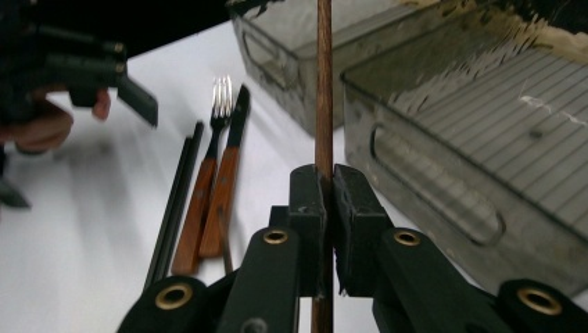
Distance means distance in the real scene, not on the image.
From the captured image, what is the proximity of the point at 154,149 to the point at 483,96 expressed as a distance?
0.997 ft

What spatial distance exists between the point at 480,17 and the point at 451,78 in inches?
1.94

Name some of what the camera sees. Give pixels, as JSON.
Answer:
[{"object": "brown stick", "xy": [323, 83]}]

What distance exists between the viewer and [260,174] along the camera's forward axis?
9.63 inches

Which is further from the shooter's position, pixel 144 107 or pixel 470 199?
pixel 144 107

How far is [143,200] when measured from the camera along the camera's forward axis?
24.5cm

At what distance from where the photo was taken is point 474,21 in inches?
9.01

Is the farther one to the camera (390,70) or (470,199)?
(390,70)

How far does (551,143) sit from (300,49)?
0.266 m

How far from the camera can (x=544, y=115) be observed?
240 millimetres

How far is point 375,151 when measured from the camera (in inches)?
7.56

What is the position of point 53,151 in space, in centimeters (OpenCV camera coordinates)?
(-24.5, -1.5, 30.5)

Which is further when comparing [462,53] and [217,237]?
[462,53]

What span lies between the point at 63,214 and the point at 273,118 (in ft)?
0.645

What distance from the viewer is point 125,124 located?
0.319 m

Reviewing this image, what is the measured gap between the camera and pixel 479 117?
25.0cm

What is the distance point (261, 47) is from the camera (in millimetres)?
261

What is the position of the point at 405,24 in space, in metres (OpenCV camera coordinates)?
(0.084, -0.107, 0.225)
